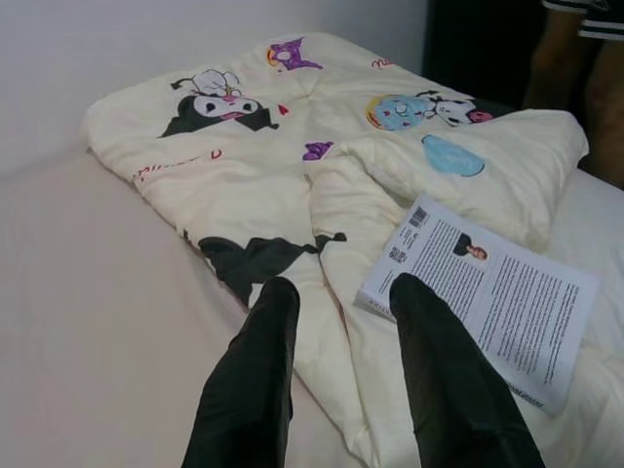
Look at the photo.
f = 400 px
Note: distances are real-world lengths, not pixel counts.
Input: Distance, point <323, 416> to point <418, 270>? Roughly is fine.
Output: 0.17 meters
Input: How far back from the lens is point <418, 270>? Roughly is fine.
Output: 0.40 meters
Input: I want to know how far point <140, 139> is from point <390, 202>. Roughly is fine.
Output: 0.45 meters
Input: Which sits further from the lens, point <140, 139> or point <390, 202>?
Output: Point <140, 139>
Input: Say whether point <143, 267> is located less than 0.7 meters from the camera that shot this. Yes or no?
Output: Yes
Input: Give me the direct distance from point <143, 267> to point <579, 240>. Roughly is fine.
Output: 0.57 meters
